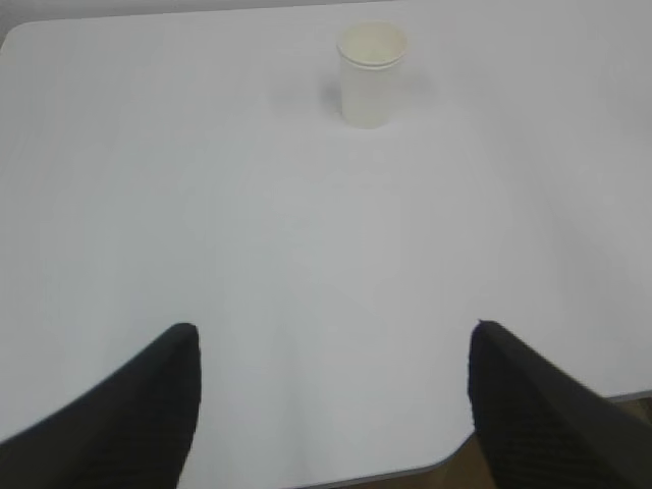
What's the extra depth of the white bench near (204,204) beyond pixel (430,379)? ~0.101 m
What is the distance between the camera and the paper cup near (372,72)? ~0.470 m
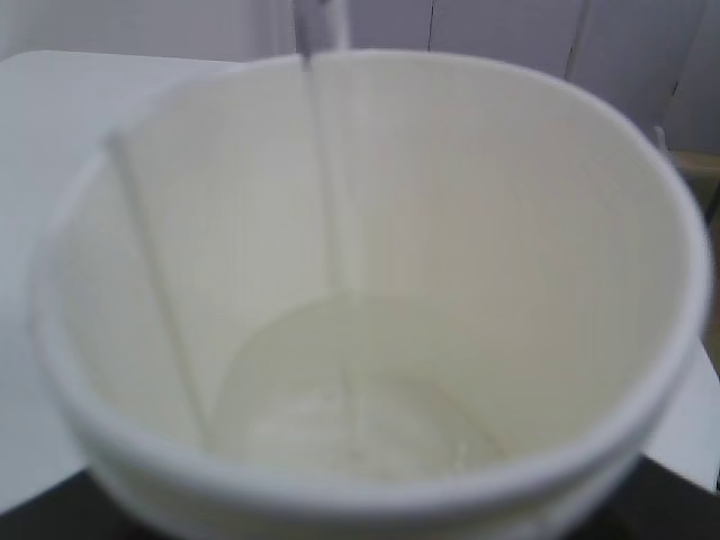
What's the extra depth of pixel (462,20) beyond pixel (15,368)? ~1.208 m
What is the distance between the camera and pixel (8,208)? ~0.344 m
